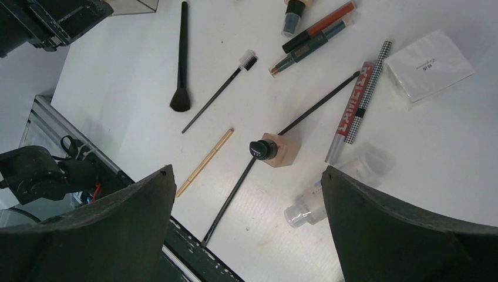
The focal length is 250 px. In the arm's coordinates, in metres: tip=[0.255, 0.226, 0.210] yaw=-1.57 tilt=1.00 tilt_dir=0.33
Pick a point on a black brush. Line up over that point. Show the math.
Black brush: pixel (180, 100)
Spot straight below the gripper: (319, 157)
Offset right in the image ≈ -0.223 m
Offset up in the image ≈ 0.093 m
Image right, in the arm's axes = (cos(yaw), sin(yaw)) = (cos(-1.57), sin(-1.57)) = (0.001, -1.000)
Image up, in the arm's axes = (-sin(yaw), cos(yaw)) = (1.000, 0.001)
Move = offset right * image right + offset up * image up = -0.223 * (0.001, -1.000) + 0.093 * (1.000, 0.001) = (0.093, 0.223) m
Target = tip + move = (0.255, 0.226) + (0.093, 0.223) = (0.348, 0.449) m
Distance to move = sqrt(0.093^2 + 0.223^2) = 0.242 m
Lined up already (within 0.02 m)? 0.242 >= 0.02, so no
